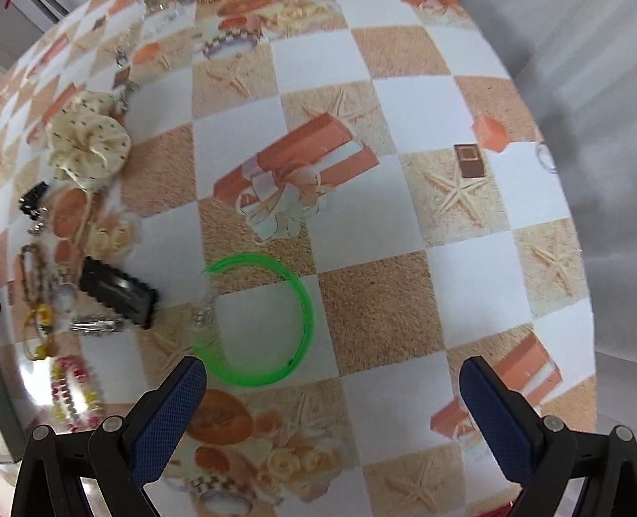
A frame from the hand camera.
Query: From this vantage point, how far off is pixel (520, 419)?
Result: Around 60mm.
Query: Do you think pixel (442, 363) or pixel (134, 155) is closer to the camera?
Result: Pixel (442, 363).
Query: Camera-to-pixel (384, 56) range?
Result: Around 191mm.
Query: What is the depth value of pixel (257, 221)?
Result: Around 181mm.
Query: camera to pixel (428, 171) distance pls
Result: Around 179mm.
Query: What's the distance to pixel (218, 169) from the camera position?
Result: Around 186mm.
